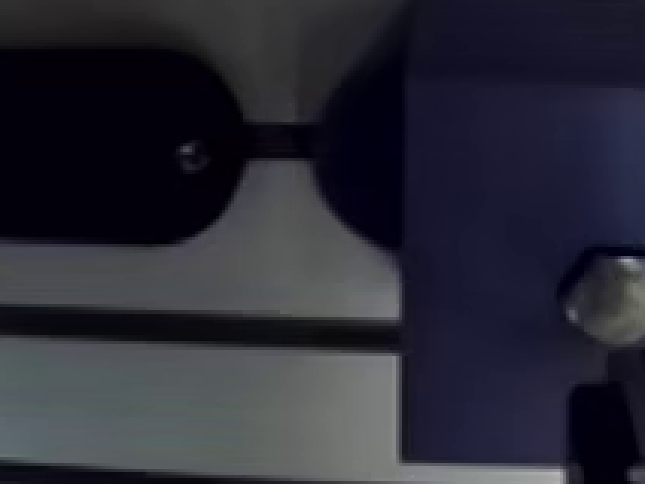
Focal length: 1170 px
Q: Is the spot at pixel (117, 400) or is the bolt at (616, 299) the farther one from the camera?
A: spot at pixel (117, 400)
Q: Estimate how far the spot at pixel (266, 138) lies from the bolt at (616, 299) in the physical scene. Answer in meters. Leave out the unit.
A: 0.105
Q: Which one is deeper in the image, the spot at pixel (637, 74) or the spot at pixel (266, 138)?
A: spot at pixel (266, 138)
